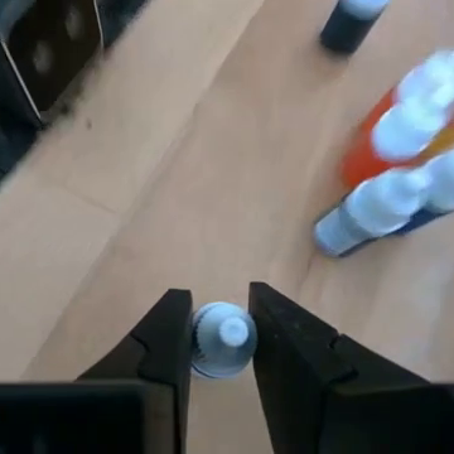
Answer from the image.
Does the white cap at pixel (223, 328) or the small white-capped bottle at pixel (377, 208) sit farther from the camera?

the small white-capped bottle

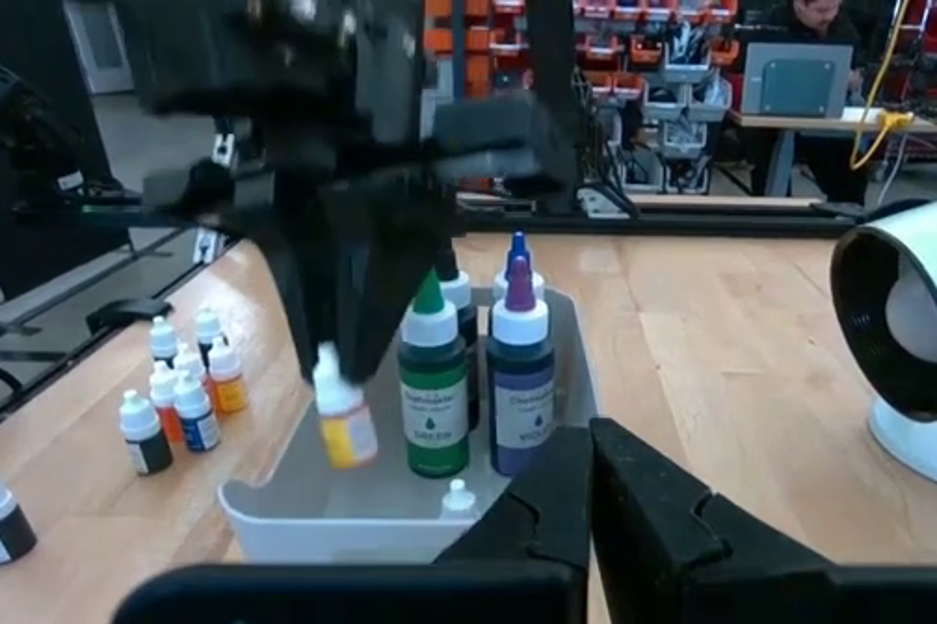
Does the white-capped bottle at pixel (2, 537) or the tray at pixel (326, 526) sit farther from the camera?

the white-capped bottle

